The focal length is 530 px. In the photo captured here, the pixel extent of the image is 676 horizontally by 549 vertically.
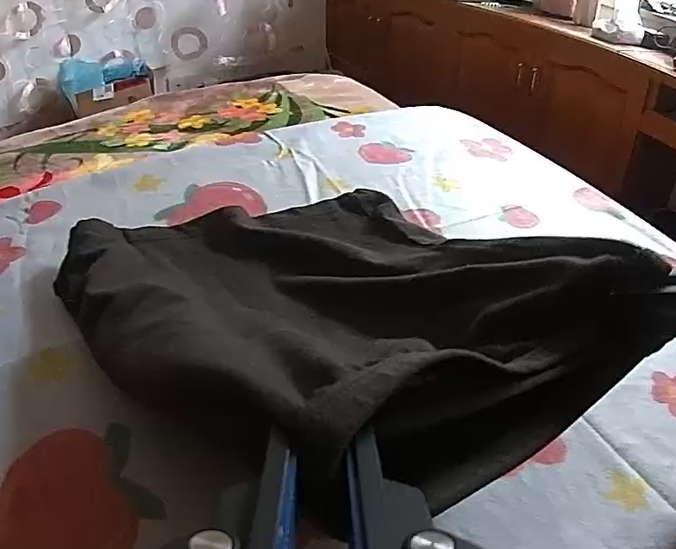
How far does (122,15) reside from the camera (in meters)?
1.766

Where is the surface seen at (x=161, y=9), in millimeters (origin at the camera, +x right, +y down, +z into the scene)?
(-686, -1056, 1825)

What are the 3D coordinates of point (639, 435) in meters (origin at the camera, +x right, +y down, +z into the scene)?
(0.157, 0.081, 0.233)

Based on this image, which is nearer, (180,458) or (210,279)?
(180,458)

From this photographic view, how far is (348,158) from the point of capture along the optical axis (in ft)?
1.532

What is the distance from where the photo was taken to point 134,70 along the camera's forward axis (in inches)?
71.05

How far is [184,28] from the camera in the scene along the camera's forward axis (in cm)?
190.5

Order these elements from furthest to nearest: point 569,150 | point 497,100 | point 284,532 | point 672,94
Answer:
point 497,100 → point 569,150 → point 672,94 → point 284,532

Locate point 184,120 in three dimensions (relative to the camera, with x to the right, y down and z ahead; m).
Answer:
(-0.390, -0.400, 1.283)

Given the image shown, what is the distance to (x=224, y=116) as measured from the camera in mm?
1303

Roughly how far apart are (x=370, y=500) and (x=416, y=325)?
0.525ft

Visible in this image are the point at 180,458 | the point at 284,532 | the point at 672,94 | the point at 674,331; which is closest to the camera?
the point at 284,532

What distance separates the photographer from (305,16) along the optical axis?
84.85 inches

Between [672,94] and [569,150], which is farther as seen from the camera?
[569,150]

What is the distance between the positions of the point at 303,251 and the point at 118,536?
0.179 meters

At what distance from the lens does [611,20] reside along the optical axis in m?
1.290

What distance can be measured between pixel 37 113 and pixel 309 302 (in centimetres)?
199.7

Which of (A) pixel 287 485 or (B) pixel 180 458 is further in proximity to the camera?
(B) pixel 180 458

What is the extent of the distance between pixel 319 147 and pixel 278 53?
1.904 metres

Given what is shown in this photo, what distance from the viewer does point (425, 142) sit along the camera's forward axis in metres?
0.505

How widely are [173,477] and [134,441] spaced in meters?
0.029

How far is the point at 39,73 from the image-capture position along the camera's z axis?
5.544 feet

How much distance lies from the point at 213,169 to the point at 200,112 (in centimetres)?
97.7
